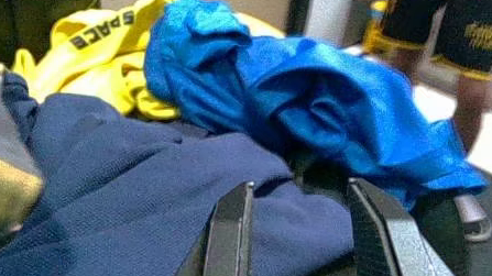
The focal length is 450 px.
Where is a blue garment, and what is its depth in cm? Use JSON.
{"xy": [307, 103], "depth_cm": 33.6}
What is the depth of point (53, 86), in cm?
39.8
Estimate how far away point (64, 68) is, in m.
0.410
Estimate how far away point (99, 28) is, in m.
0.422
